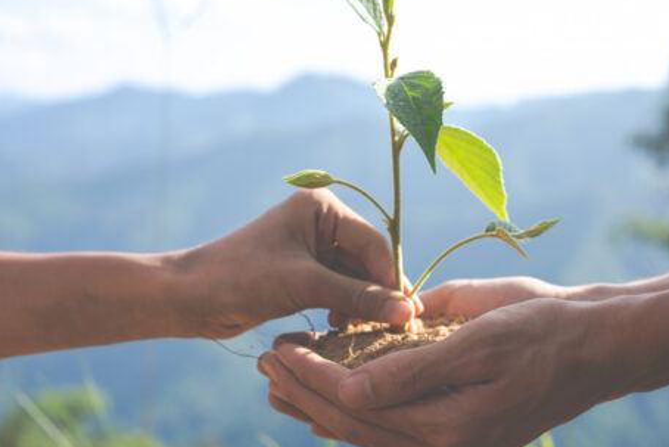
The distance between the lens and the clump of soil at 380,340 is 513 millimeters.
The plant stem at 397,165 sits 510 millimeters from the camera.
